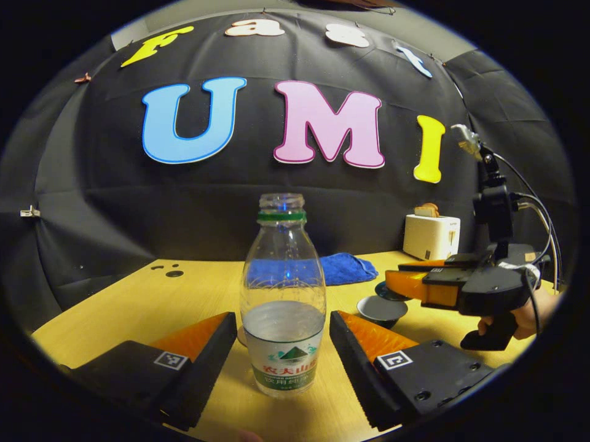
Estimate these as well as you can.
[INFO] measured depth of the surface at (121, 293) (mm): 296
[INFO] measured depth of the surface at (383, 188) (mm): 616
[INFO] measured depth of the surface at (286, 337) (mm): 105
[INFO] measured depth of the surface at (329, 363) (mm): 185
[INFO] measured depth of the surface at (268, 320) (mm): 108
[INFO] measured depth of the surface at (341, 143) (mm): 538
